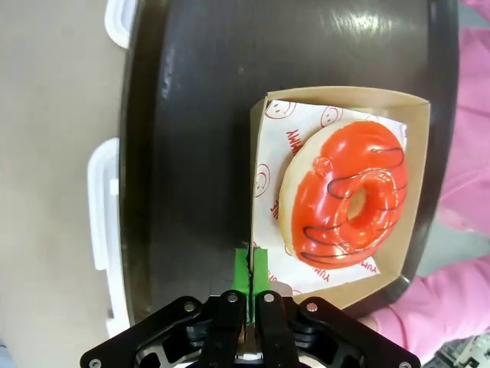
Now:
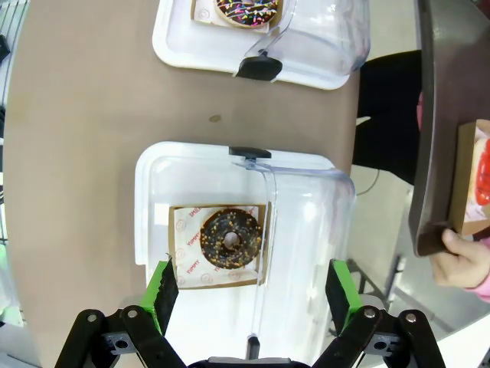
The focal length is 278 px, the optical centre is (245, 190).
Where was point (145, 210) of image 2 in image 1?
[101, 214]
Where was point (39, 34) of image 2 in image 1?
out of view
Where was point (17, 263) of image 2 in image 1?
out of view
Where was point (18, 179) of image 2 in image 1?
out of view
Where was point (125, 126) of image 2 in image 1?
[74, 119]
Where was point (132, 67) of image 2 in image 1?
[80, 51]
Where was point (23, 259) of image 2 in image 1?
out of view
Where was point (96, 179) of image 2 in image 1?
[47, 179]
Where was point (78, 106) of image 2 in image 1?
[23, 100]
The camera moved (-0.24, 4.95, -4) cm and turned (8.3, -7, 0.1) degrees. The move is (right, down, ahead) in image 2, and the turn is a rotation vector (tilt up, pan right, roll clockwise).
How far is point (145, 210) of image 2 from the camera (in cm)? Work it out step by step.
Same point in image 1: (101, 214)
Lens distortion: too large to triangulate
Depth ≈ 37.2 cm
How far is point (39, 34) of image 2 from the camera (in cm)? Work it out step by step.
Same point in image 1: out of view, so can't triangulate
Depth ≈ 30.6 cm
